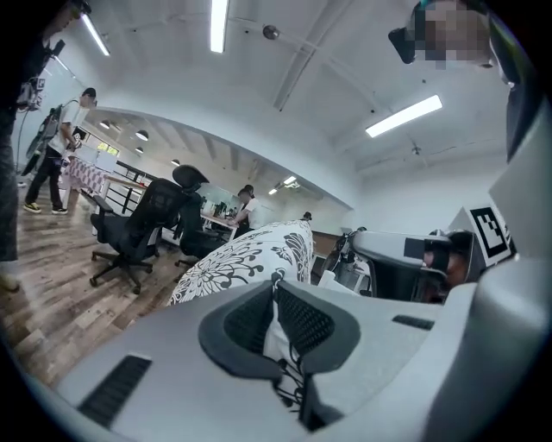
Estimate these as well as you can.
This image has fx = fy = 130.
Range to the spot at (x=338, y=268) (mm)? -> 2277
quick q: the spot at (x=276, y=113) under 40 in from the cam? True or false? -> False
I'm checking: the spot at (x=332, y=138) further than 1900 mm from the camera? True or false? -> True
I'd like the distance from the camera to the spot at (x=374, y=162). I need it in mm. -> 2435
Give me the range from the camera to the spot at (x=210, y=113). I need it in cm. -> 195.0
